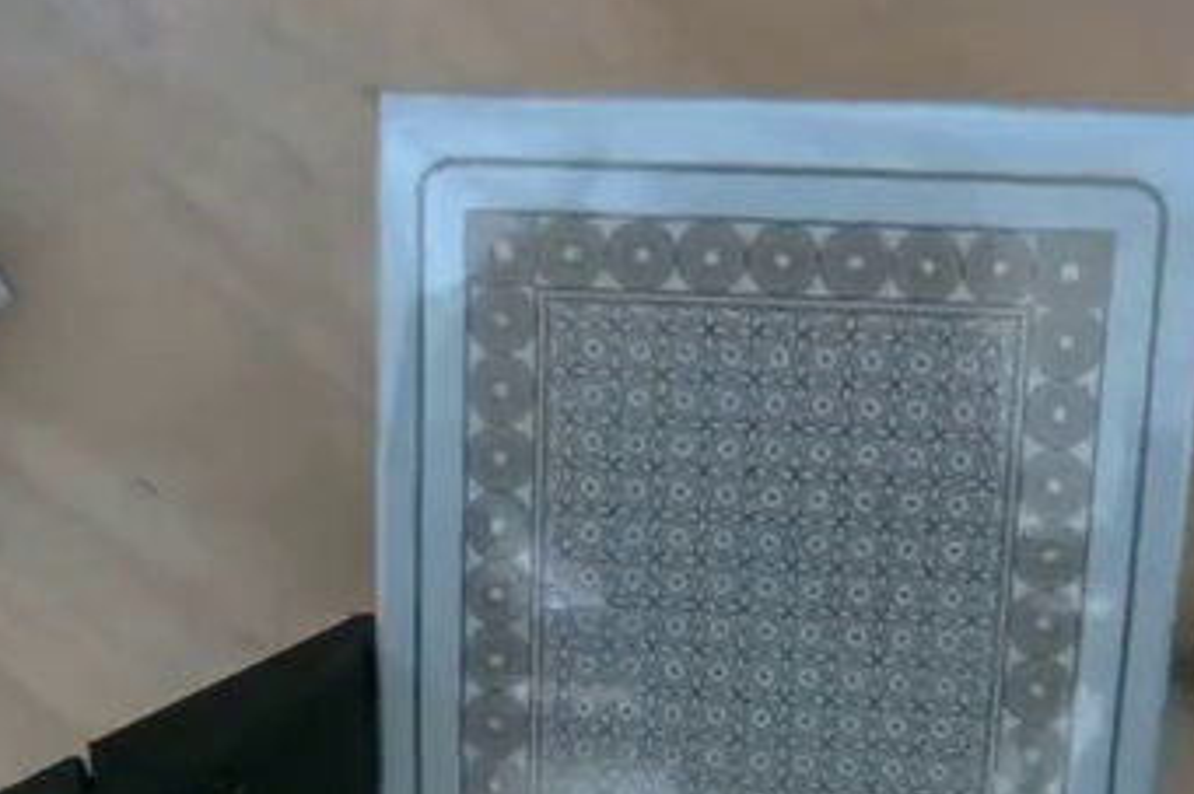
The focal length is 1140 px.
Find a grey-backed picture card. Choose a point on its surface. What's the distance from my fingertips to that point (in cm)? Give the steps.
Where the fingertips would meet: pixel (803, 643), depth: about 11.0 cm
Grey-backed picture card: pixel (796, 344), depth: about 9.1 cm
Forward = object depth - fingertip depth = 9.1 - 11.0 = -1.9 cm
Right of the fingertips: about -0.2 cm
Down from the fingertips: about -2.7 cm
Distance = sqrt(forward^2 + right^2 + down^2) = sqrt((-1.9)^2 + (-0.2)^2 + (-2.7)^2) = 3.3 cm
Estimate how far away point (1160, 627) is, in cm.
9.5
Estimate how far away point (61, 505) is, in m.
0.113
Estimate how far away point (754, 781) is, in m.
0.096
